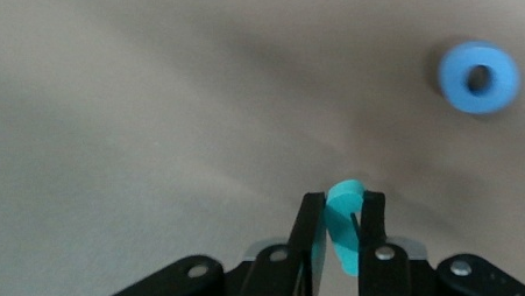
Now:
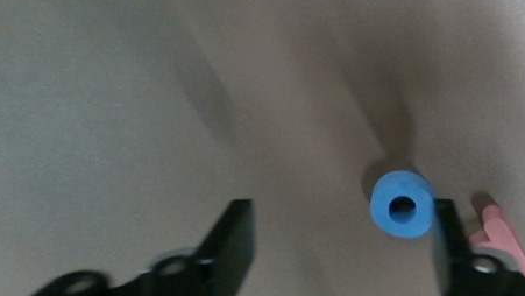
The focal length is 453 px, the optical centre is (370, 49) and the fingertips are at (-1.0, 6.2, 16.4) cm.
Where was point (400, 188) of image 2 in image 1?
[467, 60]
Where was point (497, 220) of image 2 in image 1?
out of view
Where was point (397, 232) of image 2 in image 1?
[487, 108]
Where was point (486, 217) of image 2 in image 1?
out of view
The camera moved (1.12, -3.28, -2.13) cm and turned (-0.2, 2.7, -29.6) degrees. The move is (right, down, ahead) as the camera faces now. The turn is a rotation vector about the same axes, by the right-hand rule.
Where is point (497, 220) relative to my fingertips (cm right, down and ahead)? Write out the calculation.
In image 1: out of view, so can't triangulate
Depth by eye ≈ 16.7 cm
Right of the camera = (x - centre x) * depth / focal length = (497 - 370) * 16.7 / 453 = 4.7 cm
Down from the camera = (y - centre y) * depth / focal length = (220 - 49) * 16.7 / 453 = 6.3 cm
From the fingertips = (right, down, depth) - fingertips = (4.7, 6.3, 16.7) - (-1.0, 6.2, 16.4) = (5.7, 0.1, 0.3) cm
Between the fingers? no
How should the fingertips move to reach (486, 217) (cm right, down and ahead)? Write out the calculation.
In image 1: out of view, so can't triangulate
Depth by eye ≈ 17.0 cm
Right of the camera = (x - centre x) * depth / focal length = (486 - 370) * 17.0 / 453 = 4.4 cm
Down from the camera = (y - centre y) * depth / focal length = (217 - 49) * 17.0 / 453 = 6.3 cm
From the fingertips = (right, down, depth) - fingertips = (4.4, 6.3, 17.0) - (-1.0, 6.2, 16.4) = (5.4, 0.1, 0.6) cm
Between the fingers? no
